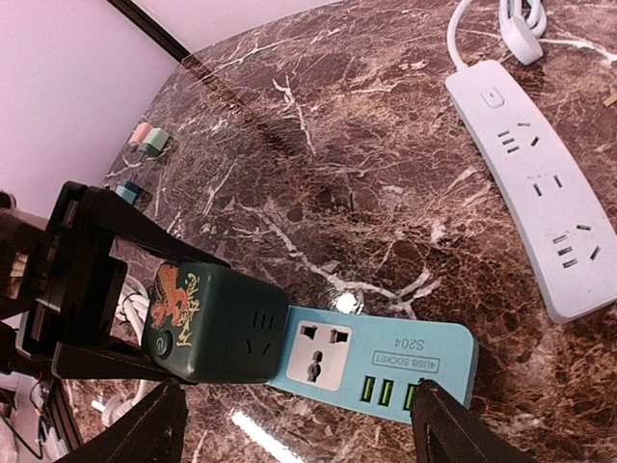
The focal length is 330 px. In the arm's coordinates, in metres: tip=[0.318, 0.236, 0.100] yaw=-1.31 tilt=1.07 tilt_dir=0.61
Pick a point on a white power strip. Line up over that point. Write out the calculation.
White power strip: at (569, 235)
Spot straight below the gripper: (372, 399)
Offset right in the image ≈ 0.108 m
Offset up in the image ≈ 0.056 m
Image right, in the arm's axes = (cos(yaw), sin(yaw)) = (cos(-1.31), sin(-1.31)) = (0.258, -0.966)
Image up, in the arm's axes = (-sin(yaw), cos(yaw)) = (0.966, 0.258)
Move = offset right × image right + offset up × image up = 0.108 × (0.258, -0.966) + 0.056 × (0.966, 0.258) = (0.082, -0.090) m
Target = tip + move = (0.318, 0.236) + (0.082, -0.090) = (0.400, 0.146) m
Distance to move = √(0.082² + (-0.090)²) = 0.122 m
Lined up before the move (within 0.02 m)? 0.122 ≥ 0.02, so no
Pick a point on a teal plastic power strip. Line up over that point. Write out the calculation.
Teal plastic power strip: at (362, 364)
Spot straight below the gripper: (372, 399)
Offset right in the image ≈ -0.003 m
Offset up in the image ≈ 0.018 m
Image right, in the arm's axes = (cos(yaw), sin(yaw)) = (cos(-1.31), sin(-1.31)) = (0.258, -0.966)
Image up, in the arm's axes = (-sin(yaw), cos(yaw)) = (0.966, 0.258)
Move = offset right × image right + offset up × image up = -0.003 × (0.258, -0.966) + 0.018 × (0.966, 0.258) = (0.017, 0.008) m
Target = tip + move = (0.318, 0.236) + (0.017, 0.008) = (0.335, 0.244) m
Distance to move = √(0.017² + 0.008²) = 0.019 m
Lined up before the move (within 0.02 m)? 0.019 < 0.02, so yes
